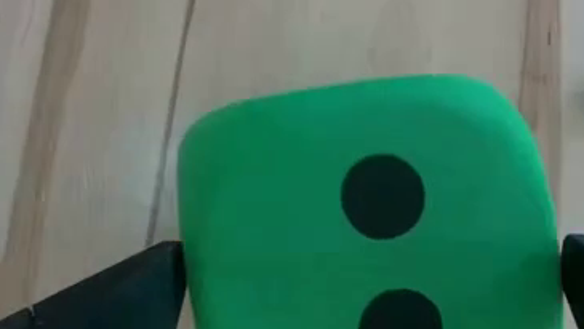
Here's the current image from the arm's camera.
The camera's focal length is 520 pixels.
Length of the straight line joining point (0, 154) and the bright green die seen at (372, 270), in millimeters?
about 137 millimeters

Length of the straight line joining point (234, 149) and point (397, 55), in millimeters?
about 102 millimeters

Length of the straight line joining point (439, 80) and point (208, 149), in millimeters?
about 49 millimeters

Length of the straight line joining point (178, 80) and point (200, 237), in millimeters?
about 92 millimeters

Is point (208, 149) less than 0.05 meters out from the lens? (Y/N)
N

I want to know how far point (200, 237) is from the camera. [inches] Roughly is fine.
about 4 inches

